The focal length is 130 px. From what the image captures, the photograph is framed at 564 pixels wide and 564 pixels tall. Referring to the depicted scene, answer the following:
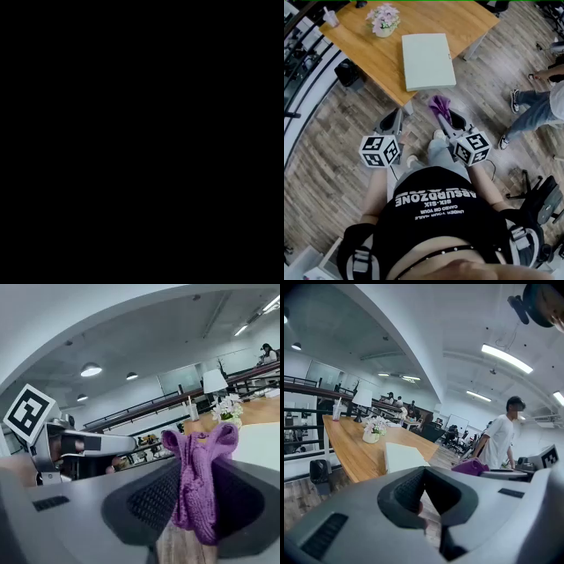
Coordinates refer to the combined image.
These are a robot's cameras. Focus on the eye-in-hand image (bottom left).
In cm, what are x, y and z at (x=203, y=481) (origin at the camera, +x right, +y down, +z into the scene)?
(4.6, 4.8, 9.6)

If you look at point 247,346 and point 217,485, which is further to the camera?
point 247,346

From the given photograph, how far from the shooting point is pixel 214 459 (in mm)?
96

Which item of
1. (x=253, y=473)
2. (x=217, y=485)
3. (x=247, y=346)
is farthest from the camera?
(x=247, y=346)

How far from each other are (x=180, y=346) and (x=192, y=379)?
1634 mm

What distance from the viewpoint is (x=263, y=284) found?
2.032 ft

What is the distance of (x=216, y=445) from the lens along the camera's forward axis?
0.103 m

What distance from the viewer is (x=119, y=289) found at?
3.719 ft

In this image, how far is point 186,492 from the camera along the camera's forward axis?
3.97 inches

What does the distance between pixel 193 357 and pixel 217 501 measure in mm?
6114

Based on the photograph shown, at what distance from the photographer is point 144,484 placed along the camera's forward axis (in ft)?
0.272

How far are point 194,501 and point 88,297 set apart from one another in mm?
2030

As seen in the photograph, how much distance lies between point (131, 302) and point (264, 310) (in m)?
5.031

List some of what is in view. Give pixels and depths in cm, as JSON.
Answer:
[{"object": "cloth", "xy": [200, 478], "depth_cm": 9.7}]

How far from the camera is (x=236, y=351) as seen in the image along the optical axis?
14.223 ft

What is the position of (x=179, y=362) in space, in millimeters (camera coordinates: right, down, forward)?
(1560, -2695, 5232)

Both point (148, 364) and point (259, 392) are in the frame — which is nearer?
point (259, 392)

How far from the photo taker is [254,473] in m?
0.062
